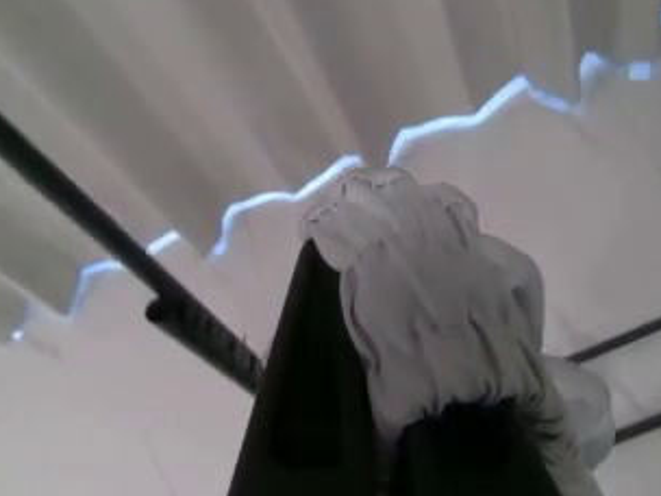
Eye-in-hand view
From the camera, how far is the point at <9, 294> (feet)? Roughly is fine. Spell it out.
Five feet
What distance separates the point at <479, 42> from the point at <9, 294> (feet)? Roughly is fine. Spell it out.
Four feet
If you stretched a string from the point at <442, 33> straight to the point at <153, 366>, how long would it be (feet)? Roughly is fine. Spell it out.
Three feet
What depth does the camera see the point at <153, 366> at (feet)? Roughly is fine. Spell it out.
Five feet
